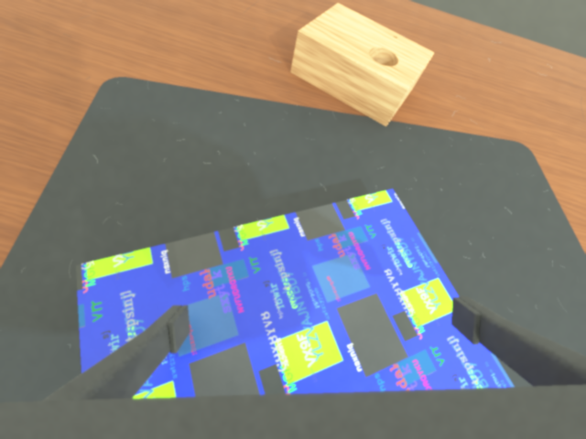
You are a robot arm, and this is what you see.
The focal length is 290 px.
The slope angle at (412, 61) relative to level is 0°.
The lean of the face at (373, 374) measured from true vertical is 90°.
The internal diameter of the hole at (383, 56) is 2.6 centimeters.
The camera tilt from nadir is 31°.
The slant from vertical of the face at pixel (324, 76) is 0°.
